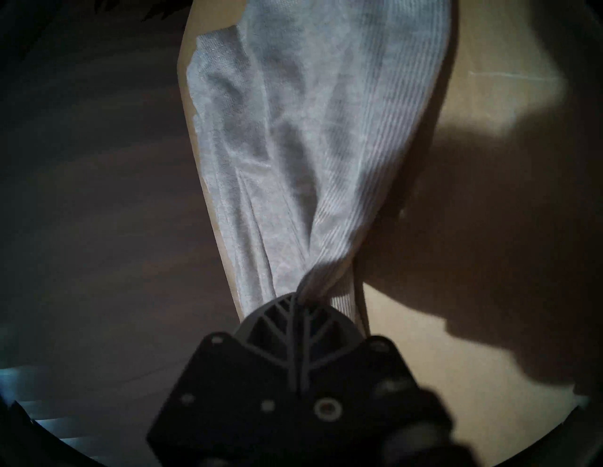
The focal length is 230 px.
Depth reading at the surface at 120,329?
88.9 centimeters.
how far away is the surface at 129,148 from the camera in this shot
78.7 centimeters.
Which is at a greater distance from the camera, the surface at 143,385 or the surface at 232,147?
The surface at 143,385.
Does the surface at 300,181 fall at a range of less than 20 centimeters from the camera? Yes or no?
Yes.
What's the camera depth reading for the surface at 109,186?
77.8 centimeters.
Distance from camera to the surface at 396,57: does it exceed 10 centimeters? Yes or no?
No.
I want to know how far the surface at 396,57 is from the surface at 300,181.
7.6 centimeters.
